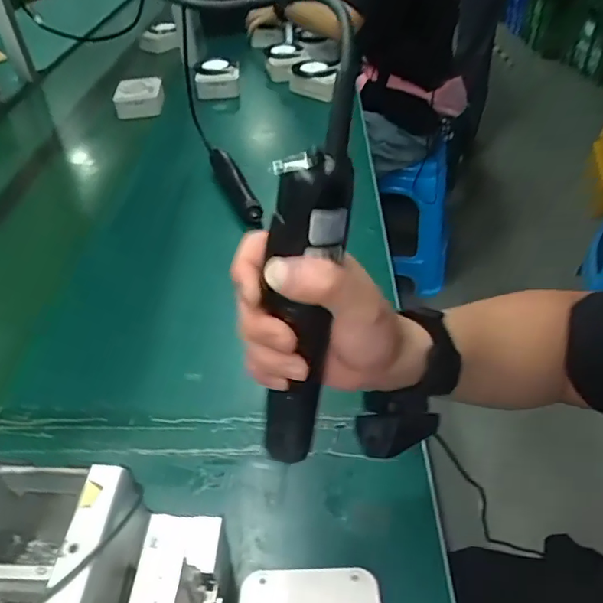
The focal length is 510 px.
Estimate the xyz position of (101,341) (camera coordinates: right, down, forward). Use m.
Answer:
(-0.485, 0.097, 1.238)

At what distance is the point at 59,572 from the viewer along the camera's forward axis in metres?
0.280

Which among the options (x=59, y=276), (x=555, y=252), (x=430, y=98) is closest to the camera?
(x=59, y=276)

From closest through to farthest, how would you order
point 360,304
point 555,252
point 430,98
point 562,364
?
point 360,304, point 562,364, point 430,98, point 555,252

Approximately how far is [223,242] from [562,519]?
0.773 m

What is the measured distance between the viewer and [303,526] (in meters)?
0.446

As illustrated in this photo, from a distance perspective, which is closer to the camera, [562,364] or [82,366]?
[562,364]

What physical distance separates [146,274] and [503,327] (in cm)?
90.6

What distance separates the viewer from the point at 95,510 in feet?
1.001

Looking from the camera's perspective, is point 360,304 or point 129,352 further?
point 129,352

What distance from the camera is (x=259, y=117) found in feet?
3.785

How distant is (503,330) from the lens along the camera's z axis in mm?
401

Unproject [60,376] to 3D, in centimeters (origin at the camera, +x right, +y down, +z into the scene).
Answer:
(-59.1, 18.3, 125.0)

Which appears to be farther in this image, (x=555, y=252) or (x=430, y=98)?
(x=555, y=252)

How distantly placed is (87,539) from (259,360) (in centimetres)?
14.2

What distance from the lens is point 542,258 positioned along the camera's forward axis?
1.878m

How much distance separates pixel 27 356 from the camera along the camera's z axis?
1215 mm

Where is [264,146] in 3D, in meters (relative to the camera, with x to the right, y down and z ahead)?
(-0.087, -0.364, 1.199)

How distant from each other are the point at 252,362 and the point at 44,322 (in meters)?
1.066

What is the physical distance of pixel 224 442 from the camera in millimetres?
505

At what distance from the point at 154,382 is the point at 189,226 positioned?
446 mm

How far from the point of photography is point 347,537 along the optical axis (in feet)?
1.454

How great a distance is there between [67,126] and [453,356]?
78.63 inches
